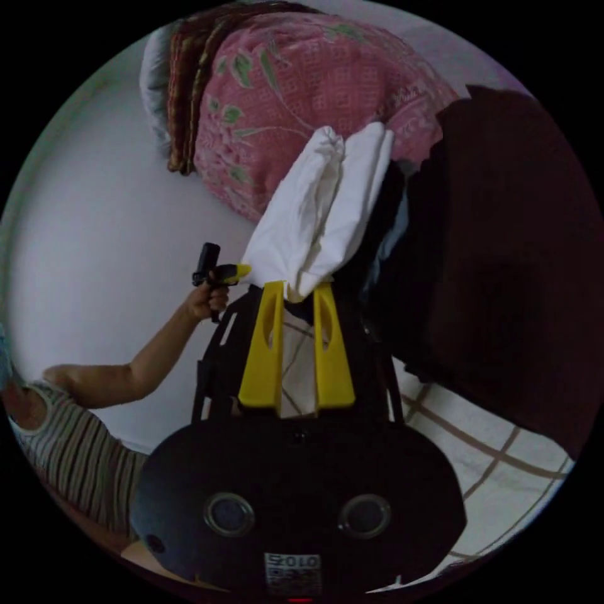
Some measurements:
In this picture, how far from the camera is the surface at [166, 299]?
about 100.9 cm
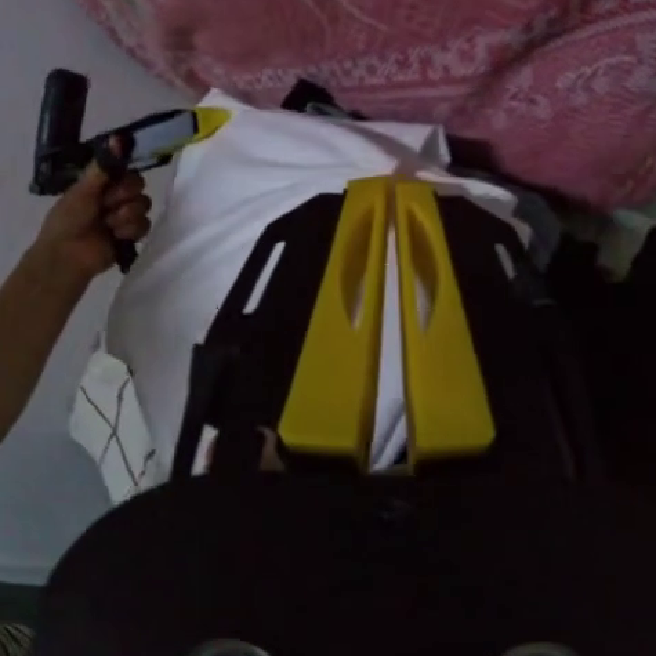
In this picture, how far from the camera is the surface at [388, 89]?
about 37.0 cm
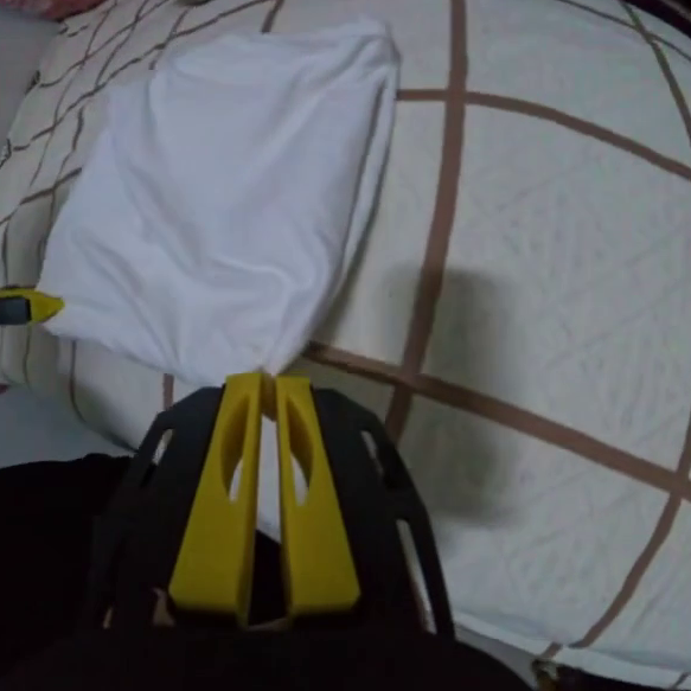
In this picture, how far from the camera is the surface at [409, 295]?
about 27.5 cm
